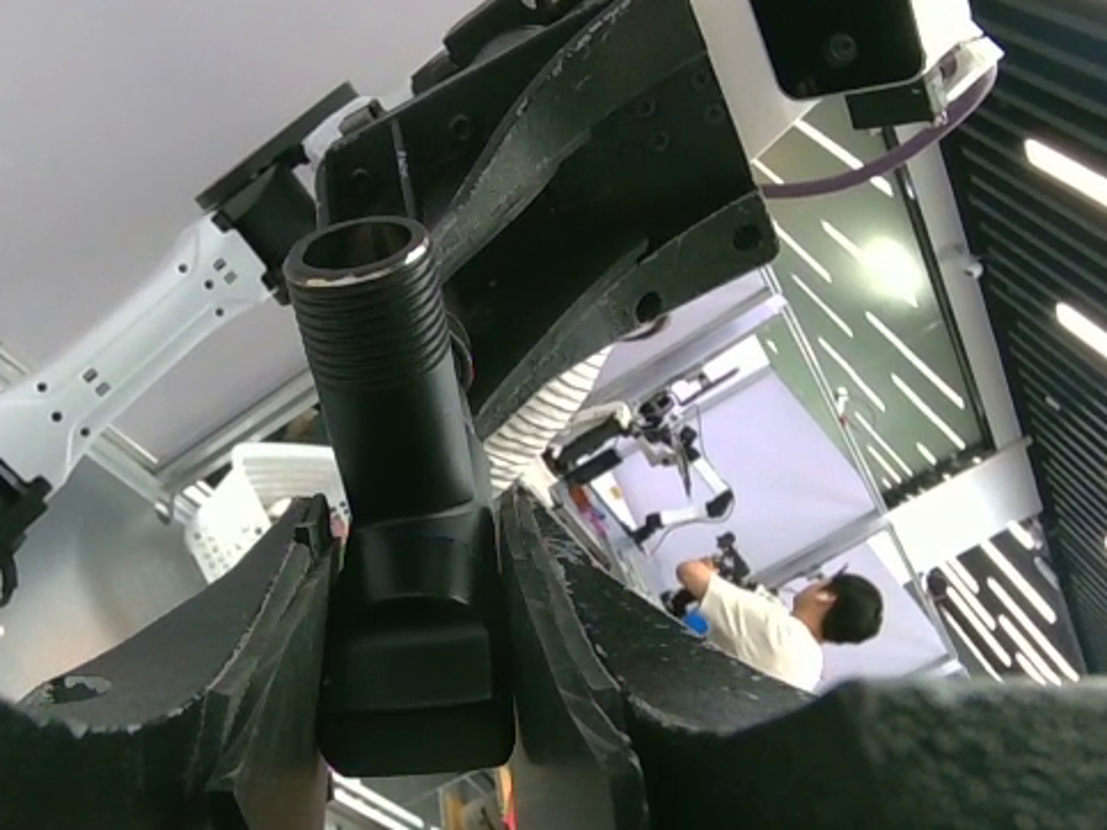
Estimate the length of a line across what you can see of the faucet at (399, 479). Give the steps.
True size ≈ 8.0 cm
Opposite edges: (381, 216), (420, 774)
Size in the image = √((420 - 381)² + (774 - 216)²) = 559 px
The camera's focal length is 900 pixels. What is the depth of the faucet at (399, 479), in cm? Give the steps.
Depth = focal length × true size / size in the image = 900 × 8.0 / 559 = 12.9 cm
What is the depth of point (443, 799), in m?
1.046
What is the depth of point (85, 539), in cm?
75.8
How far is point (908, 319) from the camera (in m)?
4.457
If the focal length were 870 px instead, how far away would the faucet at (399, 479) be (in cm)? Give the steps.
Depth = focal length × true size / size in the image = 870 × 8.0 / 559 = 12.5 cm
